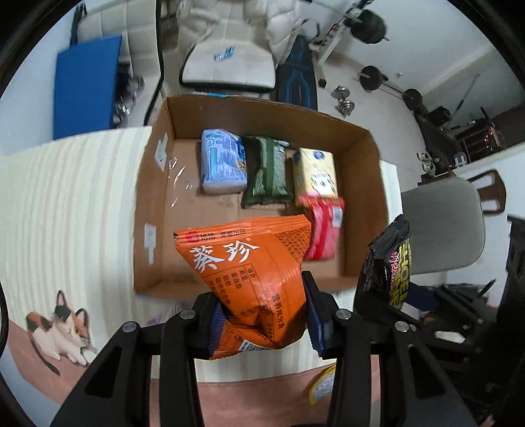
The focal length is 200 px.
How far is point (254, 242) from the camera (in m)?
0.097
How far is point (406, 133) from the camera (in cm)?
155.9
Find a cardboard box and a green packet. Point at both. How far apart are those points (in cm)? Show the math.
Cardboard box: pixel (172, 202), depth ≈ 28.7 cm
Green packet: pixel (266, 187), depth ≈ 29.5 cm
Difference across the image ≈ 14.6 cm
Depth difference = 29.5 − 28.7 = 0.8 cm
Straight-line distance = √(difference across the image² + depth difference²) = √(14.6² + 0.8²) = 14.6 cm
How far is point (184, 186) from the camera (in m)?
0.295
